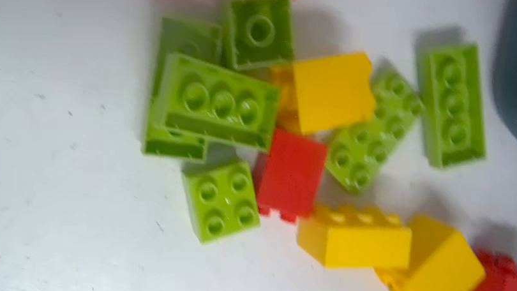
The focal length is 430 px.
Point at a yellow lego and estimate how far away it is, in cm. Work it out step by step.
Position in the image: (348, 237)
Edges: (297, 235), (410, 240)
Span in the image = sqrt((410 - 297)^2 + (240 - 235)^2) = 113 px
Actual span: about 5.6 cm
Distance = focal length * actual span / span in the image = 430 * 5.6 / 113 = 21.3 cm
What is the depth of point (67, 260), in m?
0.216
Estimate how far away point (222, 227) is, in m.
0.209
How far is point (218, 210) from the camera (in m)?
0.211
